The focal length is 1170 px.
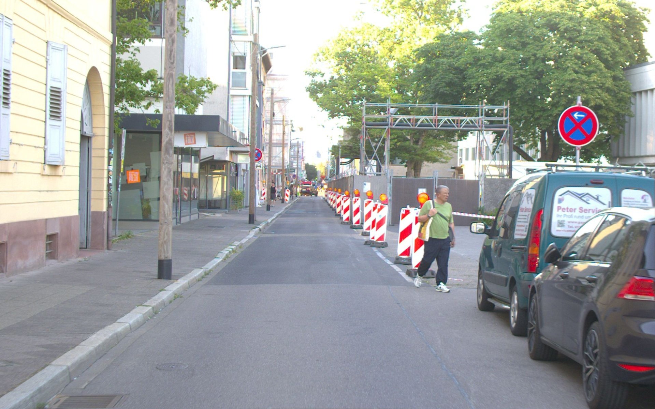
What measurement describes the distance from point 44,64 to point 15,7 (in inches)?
76.2

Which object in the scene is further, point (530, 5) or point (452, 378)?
point (530, 5)

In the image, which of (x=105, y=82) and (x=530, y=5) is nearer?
(x=105, y=82)

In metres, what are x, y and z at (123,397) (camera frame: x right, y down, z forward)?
(-1.50, 1.45, 8.69)

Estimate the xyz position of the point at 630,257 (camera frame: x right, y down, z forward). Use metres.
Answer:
(2.08, 0.39, 7.97)

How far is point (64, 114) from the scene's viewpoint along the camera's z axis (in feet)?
64.6

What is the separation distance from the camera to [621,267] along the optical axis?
26.7ft

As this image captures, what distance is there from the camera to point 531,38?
233 feet

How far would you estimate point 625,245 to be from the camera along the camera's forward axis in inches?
330

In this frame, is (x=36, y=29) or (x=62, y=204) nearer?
(x=36, y=29)

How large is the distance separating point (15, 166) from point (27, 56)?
1.77 metres

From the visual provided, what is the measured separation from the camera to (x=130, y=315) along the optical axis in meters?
13.2

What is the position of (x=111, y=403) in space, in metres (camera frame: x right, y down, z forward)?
(-1.56, 1.47, 8.53)

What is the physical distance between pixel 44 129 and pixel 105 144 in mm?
6179

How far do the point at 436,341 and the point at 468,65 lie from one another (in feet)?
207

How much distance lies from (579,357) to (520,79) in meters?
63.9

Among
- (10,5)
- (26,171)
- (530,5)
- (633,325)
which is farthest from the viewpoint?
(530,5)

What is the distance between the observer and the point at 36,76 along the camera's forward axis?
18.1 m

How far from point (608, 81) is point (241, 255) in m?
46.1

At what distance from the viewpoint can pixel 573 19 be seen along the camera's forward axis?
7128cm

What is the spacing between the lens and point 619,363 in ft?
25.9

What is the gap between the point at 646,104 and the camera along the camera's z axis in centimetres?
7373

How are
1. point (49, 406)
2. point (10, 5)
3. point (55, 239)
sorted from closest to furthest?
point (49, 406) → point (10, 5) → point (55, 239)
